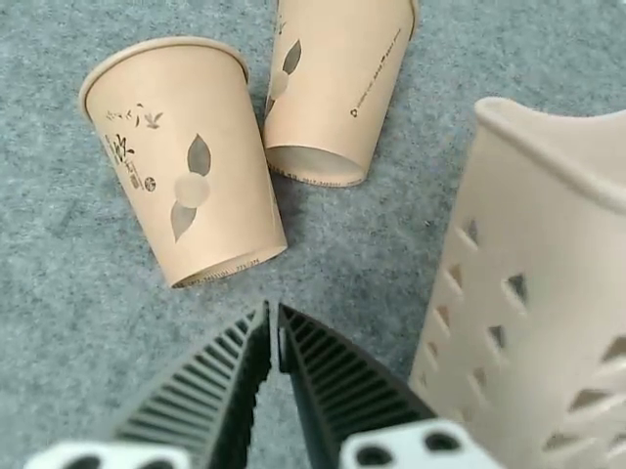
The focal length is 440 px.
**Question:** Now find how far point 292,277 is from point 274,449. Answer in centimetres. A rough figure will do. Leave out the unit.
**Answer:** 7

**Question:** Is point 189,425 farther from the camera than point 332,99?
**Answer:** No

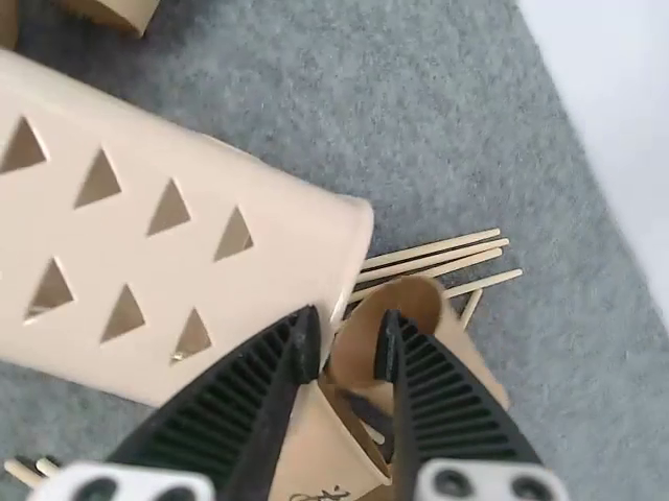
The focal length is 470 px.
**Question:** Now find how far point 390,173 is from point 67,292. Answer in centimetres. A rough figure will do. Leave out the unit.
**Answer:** 19

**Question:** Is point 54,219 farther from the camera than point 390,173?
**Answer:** No

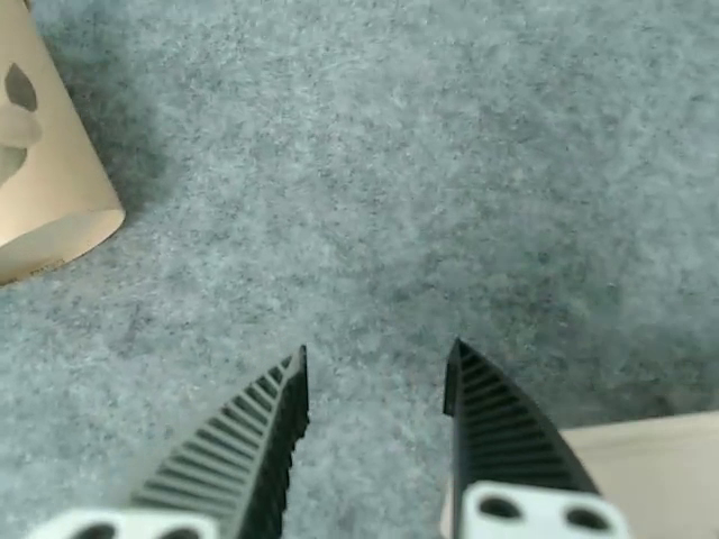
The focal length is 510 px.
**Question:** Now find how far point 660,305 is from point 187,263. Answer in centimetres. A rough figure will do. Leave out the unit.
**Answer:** 18

